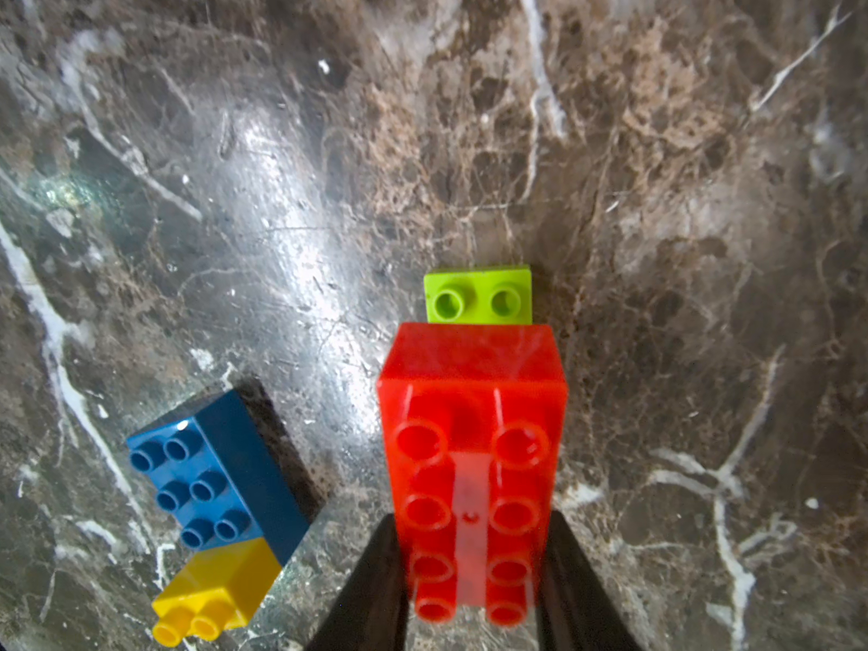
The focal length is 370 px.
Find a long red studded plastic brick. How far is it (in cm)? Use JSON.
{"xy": [472, 387], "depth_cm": 6.2}
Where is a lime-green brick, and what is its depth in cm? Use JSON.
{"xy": [486, 297], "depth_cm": 10.7}
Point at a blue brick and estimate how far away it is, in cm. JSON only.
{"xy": [200, 453], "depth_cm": 12.6}
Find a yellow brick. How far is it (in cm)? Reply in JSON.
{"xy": [215, 593], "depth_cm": 11.8}
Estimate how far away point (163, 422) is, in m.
0.128
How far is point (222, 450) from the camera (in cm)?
12.7
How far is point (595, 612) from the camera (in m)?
0.064
